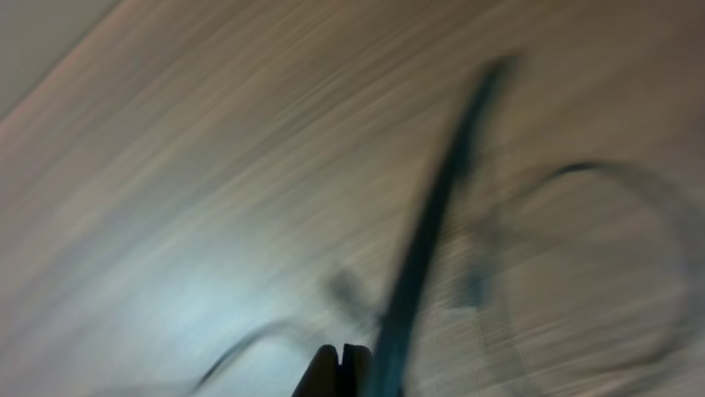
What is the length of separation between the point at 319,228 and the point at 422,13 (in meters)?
0.185

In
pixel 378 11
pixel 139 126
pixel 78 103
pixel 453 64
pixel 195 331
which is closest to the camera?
pixel 453 64

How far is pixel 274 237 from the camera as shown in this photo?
0.361 metres

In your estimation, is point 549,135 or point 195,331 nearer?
point 549,135

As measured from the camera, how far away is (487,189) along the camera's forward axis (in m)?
0.308

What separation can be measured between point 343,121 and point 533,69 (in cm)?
14.4

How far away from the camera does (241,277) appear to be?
1.213 feet

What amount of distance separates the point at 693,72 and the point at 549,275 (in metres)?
0.156

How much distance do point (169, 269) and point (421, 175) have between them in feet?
0.813

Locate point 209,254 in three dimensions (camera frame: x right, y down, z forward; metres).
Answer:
(-0.128, 0.051, 0.382)

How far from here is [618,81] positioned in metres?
0.285

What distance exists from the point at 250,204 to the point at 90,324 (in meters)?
0.222

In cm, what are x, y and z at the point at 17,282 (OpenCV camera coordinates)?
(-37.2, 9.3, 46.4)

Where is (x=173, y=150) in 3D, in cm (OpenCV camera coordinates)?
(-16.9, -4.5, 40.2)

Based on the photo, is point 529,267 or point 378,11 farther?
point 378,11

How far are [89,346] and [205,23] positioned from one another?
1.114 feet

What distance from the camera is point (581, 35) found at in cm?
29.4

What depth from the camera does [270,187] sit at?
36.6cm

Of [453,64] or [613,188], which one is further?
[453,64]

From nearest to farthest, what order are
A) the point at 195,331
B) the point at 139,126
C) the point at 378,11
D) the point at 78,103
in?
the point at 378,11
the point at 195,331
the point at 139,126
the point at 78,103

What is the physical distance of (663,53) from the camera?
0.278 metres

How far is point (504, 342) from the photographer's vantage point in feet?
0.976

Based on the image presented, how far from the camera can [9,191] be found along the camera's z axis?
476mm
